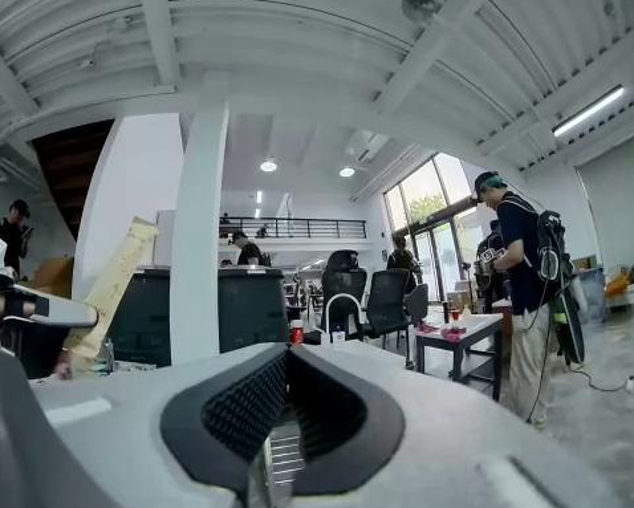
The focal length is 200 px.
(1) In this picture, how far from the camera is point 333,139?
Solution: 5.29 metres
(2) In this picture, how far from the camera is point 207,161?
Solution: 1.01 metres
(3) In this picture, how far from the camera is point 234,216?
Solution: 6.28 metres
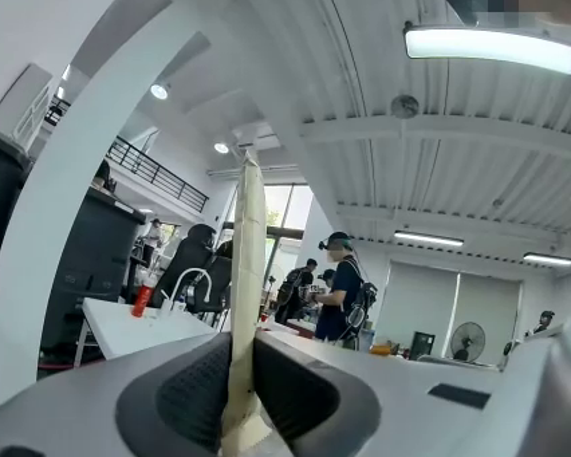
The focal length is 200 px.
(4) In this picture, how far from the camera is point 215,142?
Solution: 6.51 metres
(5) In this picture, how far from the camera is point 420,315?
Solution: 4.10 metres
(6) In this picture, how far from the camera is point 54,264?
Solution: 0.41 metres
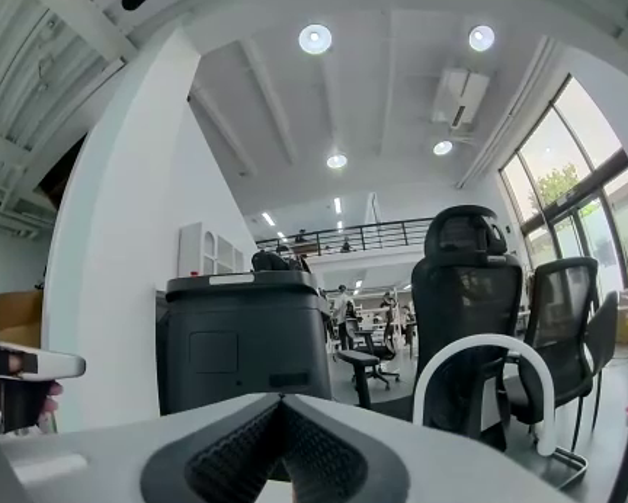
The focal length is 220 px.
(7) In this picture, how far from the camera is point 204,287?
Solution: 0.56 metres
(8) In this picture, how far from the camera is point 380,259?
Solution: 5.52 metres
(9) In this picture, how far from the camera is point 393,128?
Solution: 4.96 metres
